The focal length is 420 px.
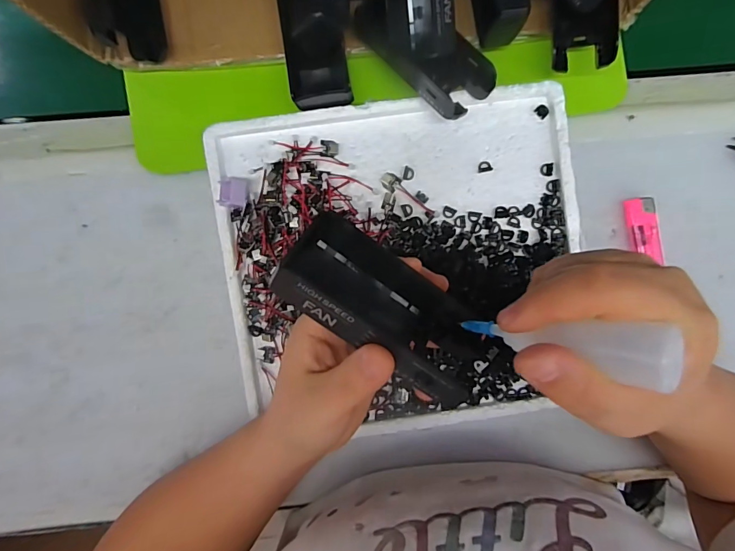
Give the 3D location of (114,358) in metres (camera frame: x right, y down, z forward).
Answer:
(-0.205, 0.067, 0.354)

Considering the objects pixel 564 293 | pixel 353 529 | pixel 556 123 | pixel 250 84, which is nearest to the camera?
pixel 564 293

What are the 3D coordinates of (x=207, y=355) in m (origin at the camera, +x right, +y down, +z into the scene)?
(-0.131, 0.066, 0.354)

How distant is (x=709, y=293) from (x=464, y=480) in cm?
26.3

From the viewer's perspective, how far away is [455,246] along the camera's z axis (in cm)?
31.9

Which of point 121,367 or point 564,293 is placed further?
point 121,367

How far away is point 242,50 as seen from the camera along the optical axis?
0.33m

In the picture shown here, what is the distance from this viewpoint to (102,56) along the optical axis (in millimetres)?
323

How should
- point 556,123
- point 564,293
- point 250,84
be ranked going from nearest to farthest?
point 564,293 → point 556,123 → point 250,84

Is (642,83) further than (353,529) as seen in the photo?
Yes

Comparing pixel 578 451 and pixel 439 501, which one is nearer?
pixel 439 501

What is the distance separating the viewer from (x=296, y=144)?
1.049 feet

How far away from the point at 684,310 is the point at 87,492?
1.442 ft

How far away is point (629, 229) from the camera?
1.071 ft

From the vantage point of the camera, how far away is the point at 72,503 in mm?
363

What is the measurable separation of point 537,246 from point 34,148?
0.41 m

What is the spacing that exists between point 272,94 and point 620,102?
0.938 ft

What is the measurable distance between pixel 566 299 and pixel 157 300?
0.32 meters

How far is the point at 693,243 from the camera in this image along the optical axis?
0.33 metres

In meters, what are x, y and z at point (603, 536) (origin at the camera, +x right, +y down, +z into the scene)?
(0.126, 0.138, 0.212)

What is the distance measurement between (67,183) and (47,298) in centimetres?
9.5

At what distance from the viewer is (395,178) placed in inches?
12.61

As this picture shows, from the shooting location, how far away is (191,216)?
1.148ft
